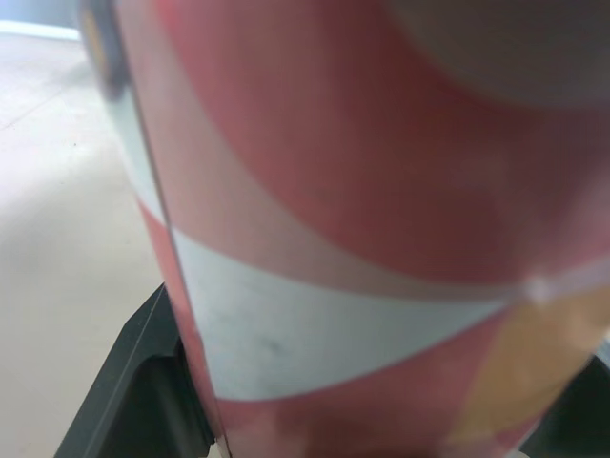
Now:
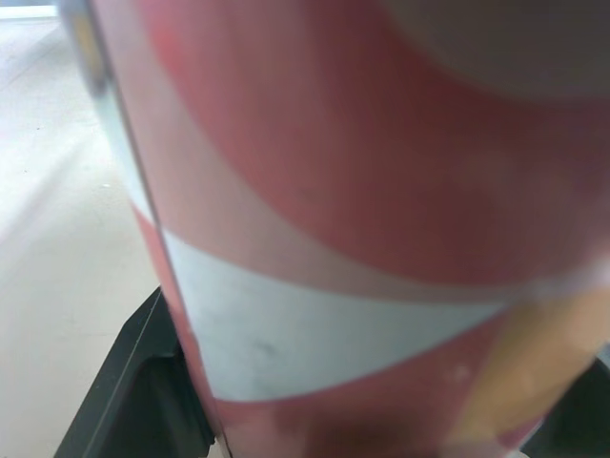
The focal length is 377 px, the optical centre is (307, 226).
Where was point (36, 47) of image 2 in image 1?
[78, 68]
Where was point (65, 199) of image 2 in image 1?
[95, 215]
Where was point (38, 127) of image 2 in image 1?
[74, 143]
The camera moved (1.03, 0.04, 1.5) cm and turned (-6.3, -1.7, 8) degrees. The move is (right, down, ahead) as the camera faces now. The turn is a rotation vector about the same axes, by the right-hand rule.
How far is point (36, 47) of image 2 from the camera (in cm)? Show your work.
Same point in image 1: (78, 68)
Lens distortion: small
Corrected for the turn = (78, 68) rotated by (6.3, 1.7, -8) degrees = (59, 55)
Shift in x = 59 - 36 = 23 px
Pixels from centre = 59 - 307 = -248 px
Depth = (focal length * move right - pixels from centre * move ahead) / shift = (377 * 1.03 - (-248) * 1.5) / 23 = (388.31 - (-372)) / 23 = 760.31 / 23 = 33.1 cm
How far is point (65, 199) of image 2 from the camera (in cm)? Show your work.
Same point in image 1: (95, 215)
Lens distortion: small
Corrected for the turn = (95, 215) rotated by (6.3, 1.7, -8) degrees = (106, 203)
Shift in x = 106 - 65 = 41 px
Pixels from centre = 106 - 307 = -201 px
Depth = (focal length * move right - pixels from centre * move ahead) / shift = (377 * 1.03 - (-201) * 1.5) / 41 = (388.31 - (-301.5)) / 41 = 689.81 / 41 = 16.8 cm
